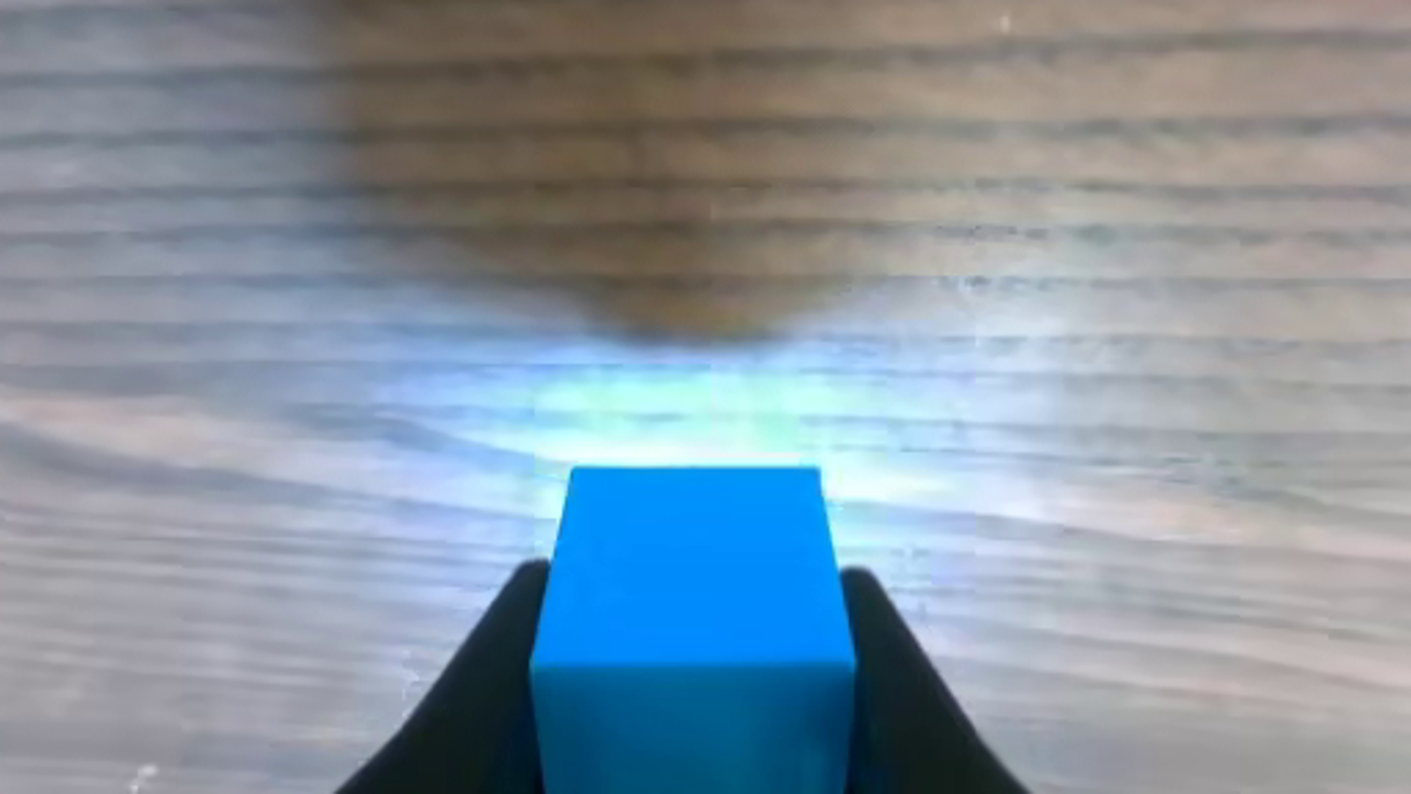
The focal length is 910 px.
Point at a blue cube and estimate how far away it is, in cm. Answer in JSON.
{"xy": [695, 663], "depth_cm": 7.3}
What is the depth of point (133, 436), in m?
0.142
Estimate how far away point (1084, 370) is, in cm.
13.8
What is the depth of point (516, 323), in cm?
13.5
